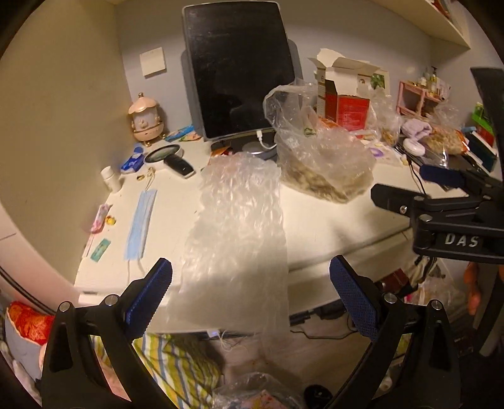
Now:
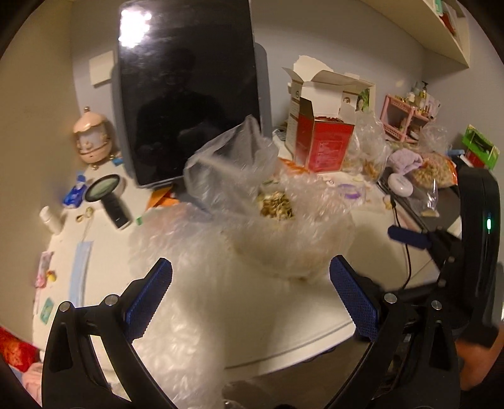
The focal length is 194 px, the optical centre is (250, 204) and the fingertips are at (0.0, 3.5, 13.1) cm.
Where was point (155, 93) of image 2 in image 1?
[220, 72]
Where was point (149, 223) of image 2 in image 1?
[218, 162]
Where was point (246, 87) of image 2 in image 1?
[283, 72]
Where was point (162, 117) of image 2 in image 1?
[227, 89]
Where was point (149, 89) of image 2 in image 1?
[215, 68]
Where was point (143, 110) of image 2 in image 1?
[210, 84]
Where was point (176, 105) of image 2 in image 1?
[236, 81]
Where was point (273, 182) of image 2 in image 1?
[312, 132]
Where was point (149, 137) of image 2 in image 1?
[217, 103]
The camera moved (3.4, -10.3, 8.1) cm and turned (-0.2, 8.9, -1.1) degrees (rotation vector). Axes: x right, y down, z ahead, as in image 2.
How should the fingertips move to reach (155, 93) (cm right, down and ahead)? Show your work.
Same point in image 1: (220, 72)
Lens distortion: too large to triangulate
Depth by eye ≈ 21.8 cm
Right of the camera ≈ -13.4 cm
Down from the camera ≈ -15.8 cm
From the fingertips = (right, down, depth) − fingertips = (-13.4, -15.8, 21.8) − (0.0, 3.5, 13.1) = (-13.4, -19.3, 8.7) cm
Is that point where the fingertips would close? no
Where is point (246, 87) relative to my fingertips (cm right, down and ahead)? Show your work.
Same point in image 1: (283, 72)
Lens distortion: too large to triangulate
Depth by eye ≈ 26.3 cm
Right of the camera ≈ -0.6 cm
Down from the camera ≈ -18.1 cm
From the fingertips = (right, down, depth) − fingertips = (-0.6, -18.1, 26.3) − (0.0, 3.5, 13.1) = (-0.6, -21.6, 13.2) cm
Is that point where the fingertips would close? no
